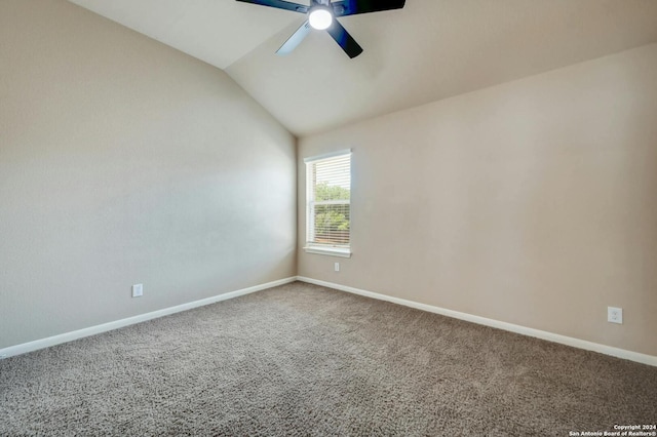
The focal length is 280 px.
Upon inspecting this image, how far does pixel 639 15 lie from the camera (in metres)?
1.90

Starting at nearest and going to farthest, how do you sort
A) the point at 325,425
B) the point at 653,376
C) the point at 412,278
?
the point at 325,425
the point at 653,376
the point at 412,278

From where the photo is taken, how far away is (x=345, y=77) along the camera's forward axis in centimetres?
312

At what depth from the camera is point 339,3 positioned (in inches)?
70.0

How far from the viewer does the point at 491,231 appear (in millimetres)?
2730

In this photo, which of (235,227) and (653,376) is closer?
(653,376)

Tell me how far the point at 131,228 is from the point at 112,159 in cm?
69

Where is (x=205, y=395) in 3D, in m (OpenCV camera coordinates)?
(-0.75, 1.09, 1.70)

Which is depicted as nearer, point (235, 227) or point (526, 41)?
point (526, 41)

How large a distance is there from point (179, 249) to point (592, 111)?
13.6ft

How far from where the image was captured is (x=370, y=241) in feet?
12.0

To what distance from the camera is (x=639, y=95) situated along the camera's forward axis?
2076 mm

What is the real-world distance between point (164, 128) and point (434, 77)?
9.55ft

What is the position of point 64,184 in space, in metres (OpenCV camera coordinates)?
(-2.30, -0.30, 2.40)

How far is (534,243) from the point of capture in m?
2.50

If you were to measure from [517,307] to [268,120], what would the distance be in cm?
381

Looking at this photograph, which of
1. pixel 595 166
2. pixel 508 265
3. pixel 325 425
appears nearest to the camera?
pixel 325 425

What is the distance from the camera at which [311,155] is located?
432 centimetres

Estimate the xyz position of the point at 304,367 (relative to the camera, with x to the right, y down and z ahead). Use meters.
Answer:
(-0.18, 1.09, 2.01)

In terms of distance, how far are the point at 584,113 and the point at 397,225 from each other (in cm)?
194

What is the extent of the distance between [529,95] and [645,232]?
1.41 m

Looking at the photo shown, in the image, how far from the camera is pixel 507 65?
246cm

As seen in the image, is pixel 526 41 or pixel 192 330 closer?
pixel 526 41
